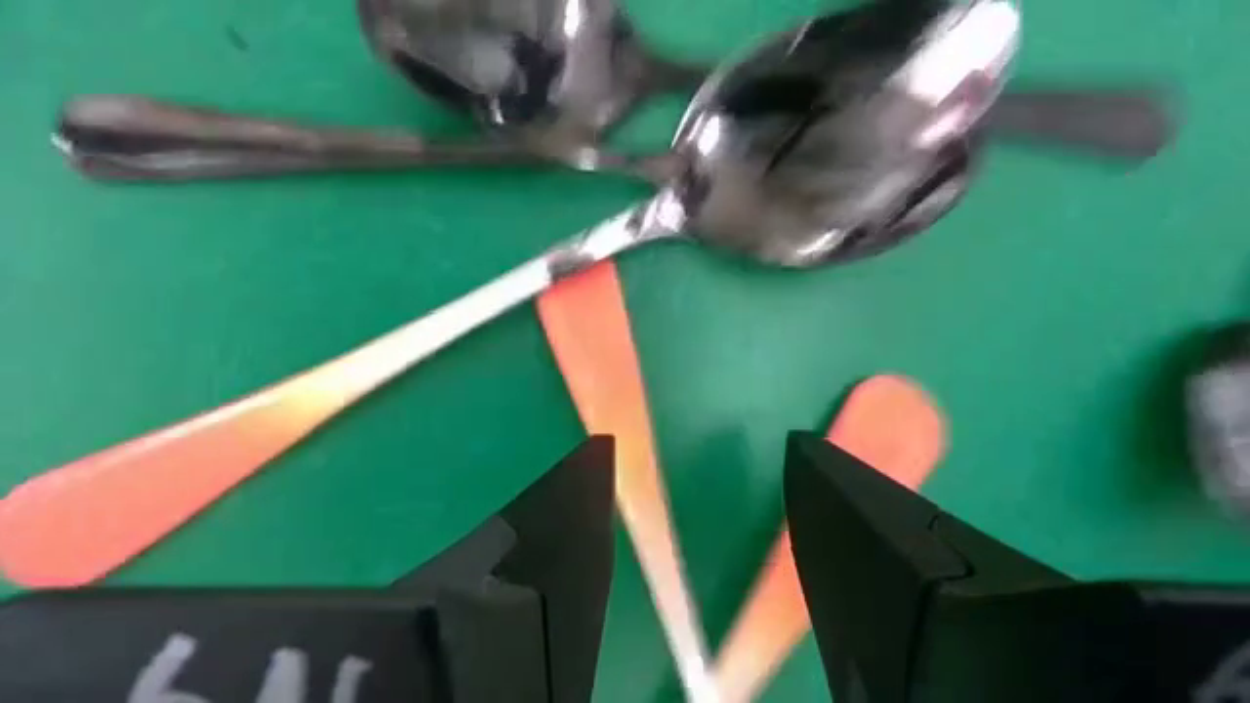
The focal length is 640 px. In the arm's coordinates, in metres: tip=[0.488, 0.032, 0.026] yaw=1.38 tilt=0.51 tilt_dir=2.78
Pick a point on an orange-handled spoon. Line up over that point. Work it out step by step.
Orange-handled spoon: pixel (887, 430)
Going straight down, the gripper lands at: (674, 459)
Gap right in the picture ≈ 0.046 m
Gap up in the picture ≈ 0.006 m
Picture right, in the arm's axes = (cos(yaw), sin(yaw)) = (cos(1.38), sin(1.38)) = (0.190, 0.982)
Picture up, in the arm's axes = (-sin(yaw), cos(yaw)) = (-0.982, 0.190)
Move = gap right * picture right + gap up * picture up = 0.046 * (0.190, 0.982) + 0.006 * (-0.982, 0.190) = (0.003, 0.046) m
Goal = tip + move = (0.488, 0.032) + (0.003, 0.046) = (0.491, 0.078) m
Distance to move = sqrt(0.003^2 + 0.046^2) = 0.046 m
Lined up before the move (within 0.02 m)? 0.046 >= 0.02, so no
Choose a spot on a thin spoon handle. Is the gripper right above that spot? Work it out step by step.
Thin spoon handle: pixel (127, 137)
Going straight down, the gripper lands at: (674, 459)
Gap right in the picture ≈ -0.107 m
Gap up in the picture ≈ 0.061 m
Picture right, in the arm's axes = (cos(yaw), sin(yaw)) = (cos(1.38), sin(1.38)) = (0.190, 0.982)
Picture up, in the arm's axes = (-sin(yaw), cos(yaw)) = (-0.982, 0.190)
Move = gap right * picture right + gap up * picture up = -0.107 * (0.190, 0.982) + 0.061 * (-0.982, 0.190) = (-0.080, -0.093) m
Goal = tip + move = (0.488, 0.032) + (-0.080, -0.093) = (0.408, -0.061) m
Distance to move = sqrt((-0.080)^2 + (-0.093)^2) = 0.123 m
Lined up (within 0.02 m)? 0.123 >= 0.02, so no
